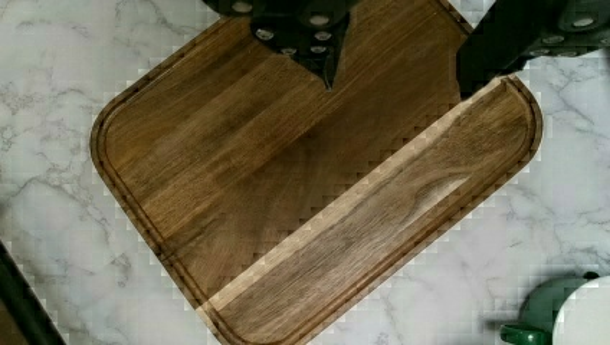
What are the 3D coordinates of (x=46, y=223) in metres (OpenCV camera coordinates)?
(-0.271, 0.057, 0.456)

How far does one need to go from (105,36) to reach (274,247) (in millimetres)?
292

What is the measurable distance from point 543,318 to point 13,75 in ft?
1.901

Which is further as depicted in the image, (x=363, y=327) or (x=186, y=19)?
(x=186, y=19)

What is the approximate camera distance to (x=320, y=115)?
0.452 metres

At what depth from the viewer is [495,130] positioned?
446 mm

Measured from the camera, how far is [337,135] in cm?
44.8

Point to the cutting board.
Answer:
[317,194]

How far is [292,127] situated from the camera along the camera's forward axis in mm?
451

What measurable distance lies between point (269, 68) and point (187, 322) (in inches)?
10.59

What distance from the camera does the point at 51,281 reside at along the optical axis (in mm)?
449

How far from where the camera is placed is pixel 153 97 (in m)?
0.464

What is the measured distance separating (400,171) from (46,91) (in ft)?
1.251

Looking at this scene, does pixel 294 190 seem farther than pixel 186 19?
No

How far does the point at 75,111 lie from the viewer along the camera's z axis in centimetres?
47.0

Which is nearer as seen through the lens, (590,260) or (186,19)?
(590,260)

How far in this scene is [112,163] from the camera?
455mm

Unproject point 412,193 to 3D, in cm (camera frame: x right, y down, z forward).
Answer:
(10.0, 2.5, 43.9)
